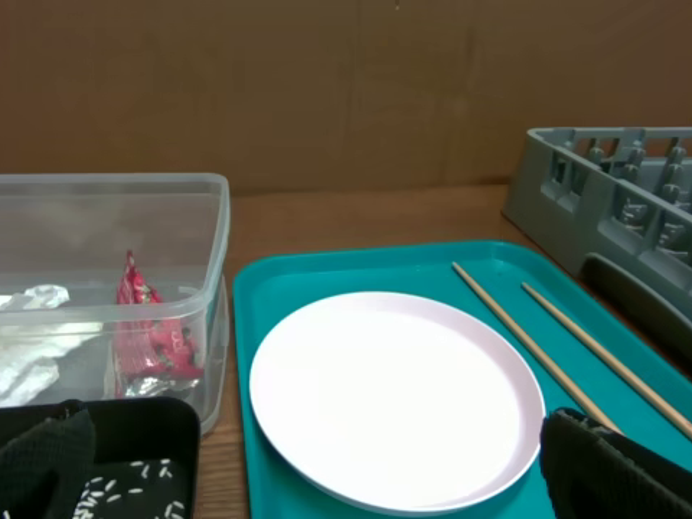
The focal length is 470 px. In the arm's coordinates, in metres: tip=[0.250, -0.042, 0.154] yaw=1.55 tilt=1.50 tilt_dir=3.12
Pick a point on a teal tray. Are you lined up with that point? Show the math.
Teal tray: at (284, 281)
Spot straight below the gripper: below the image
Gap right in the image ≈ -0.025 m
Gap up in the image ≈ 0.296 m
Image right, in the arm's axes = (cos(yaw), sin(yaw)) = (cos(1.55), sin(1.55)) = (0.021, 1.000)
Image up, in the arm's axes = (-sin(yaw), cos(yaw)) = (-1.000, 0.021)
Move = gap right * image right + gap up * image up = -0.025 * (0.021, 1.000) + 0.296 * (-1.000, 0.021) = (-0.297, -0.019) m
Goal = tip + move = (0.250, -0.042) + (-0.297, -0.019) = (-0.047, -0.061) m
Length of the move = sqrt((-0.297)^2 + (-0.019)^2) = 0.298 m
Lined up (within 0.02 m)? 0.298 >= 0.02, so no
